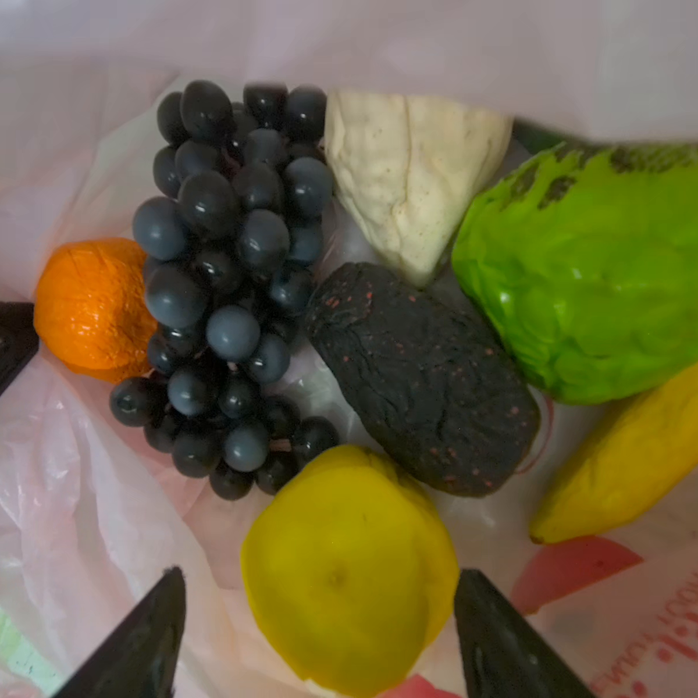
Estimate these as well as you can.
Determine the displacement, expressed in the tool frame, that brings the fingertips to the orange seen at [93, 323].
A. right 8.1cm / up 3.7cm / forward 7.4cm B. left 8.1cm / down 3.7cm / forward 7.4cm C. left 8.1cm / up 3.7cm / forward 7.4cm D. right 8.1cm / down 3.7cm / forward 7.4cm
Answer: C.
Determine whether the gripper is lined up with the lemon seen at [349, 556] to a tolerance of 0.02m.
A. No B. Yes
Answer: B.
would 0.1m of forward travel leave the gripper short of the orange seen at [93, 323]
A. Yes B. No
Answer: B.
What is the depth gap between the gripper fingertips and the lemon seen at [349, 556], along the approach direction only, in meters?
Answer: 0.007m
